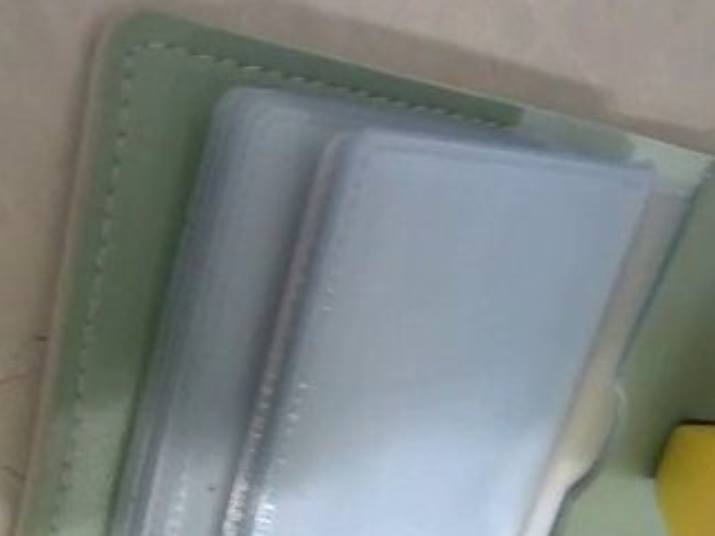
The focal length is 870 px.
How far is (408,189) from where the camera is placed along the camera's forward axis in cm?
10.5

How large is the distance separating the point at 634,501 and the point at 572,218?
0.078 meters

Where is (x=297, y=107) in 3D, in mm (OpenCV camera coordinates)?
(-7, -18, 99)

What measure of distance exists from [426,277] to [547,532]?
0.263 feet

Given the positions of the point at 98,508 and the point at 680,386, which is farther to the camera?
the point at 680,386

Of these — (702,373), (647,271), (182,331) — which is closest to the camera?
(182,331)

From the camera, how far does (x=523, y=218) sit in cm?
12.0

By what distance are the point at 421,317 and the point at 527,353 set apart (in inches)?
0.99

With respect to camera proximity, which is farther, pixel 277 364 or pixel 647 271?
pixel 647 271

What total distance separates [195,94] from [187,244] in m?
0.017

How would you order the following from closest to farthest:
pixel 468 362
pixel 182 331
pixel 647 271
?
pixel 182 331 < pixel 468 362 < pixel 647 271

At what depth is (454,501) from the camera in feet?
0.438

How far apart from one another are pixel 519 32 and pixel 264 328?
53mm

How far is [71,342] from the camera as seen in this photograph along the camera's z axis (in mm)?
98

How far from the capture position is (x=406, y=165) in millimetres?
104

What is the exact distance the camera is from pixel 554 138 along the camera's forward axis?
0.131 meters

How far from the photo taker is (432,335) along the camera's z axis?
0.117 meters

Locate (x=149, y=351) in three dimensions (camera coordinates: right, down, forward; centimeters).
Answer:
(-2.6, 1.0, 10.5)

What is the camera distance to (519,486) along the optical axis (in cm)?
14.4

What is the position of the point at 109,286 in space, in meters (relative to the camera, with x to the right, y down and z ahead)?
(-0.029, 0.002, 0.099)

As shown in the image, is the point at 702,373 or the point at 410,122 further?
the point at 702,373

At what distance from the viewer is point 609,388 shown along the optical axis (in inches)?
6.24
